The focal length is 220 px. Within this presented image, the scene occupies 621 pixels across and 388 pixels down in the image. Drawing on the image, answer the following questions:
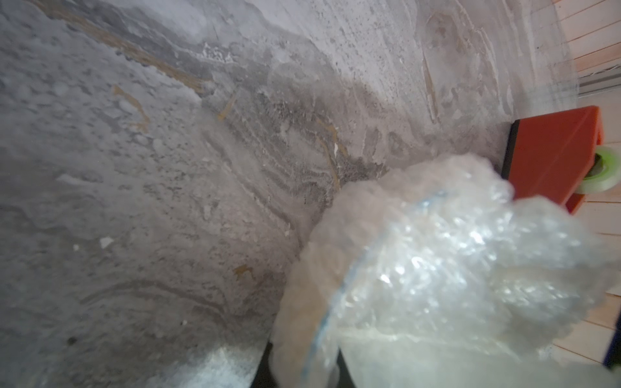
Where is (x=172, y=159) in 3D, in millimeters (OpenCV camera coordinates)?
(-52, -14, 85)

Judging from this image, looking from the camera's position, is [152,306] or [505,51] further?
[505,51]

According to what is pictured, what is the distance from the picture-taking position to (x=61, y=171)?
0.229 ft

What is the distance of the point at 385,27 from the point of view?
0.146m

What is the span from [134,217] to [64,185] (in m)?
0.021

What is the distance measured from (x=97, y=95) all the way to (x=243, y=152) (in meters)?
0.051

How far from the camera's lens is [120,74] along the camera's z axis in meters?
0.076

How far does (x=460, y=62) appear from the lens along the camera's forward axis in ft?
0.658

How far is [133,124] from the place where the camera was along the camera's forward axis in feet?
0.259

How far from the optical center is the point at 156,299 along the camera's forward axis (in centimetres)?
8.4

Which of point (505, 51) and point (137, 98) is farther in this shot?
point (505, 51)

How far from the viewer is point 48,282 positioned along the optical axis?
0.227 ft

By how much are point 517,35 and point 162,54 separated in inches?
15.80

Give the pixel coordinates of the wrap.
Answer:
(436, 269)

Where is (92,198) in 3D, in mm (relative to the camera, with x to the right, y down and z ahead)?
(-72, 0, 74)

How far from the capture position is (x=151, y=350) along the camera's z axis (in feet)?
0.275

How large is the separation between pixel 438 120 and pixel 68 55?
8.74 inches
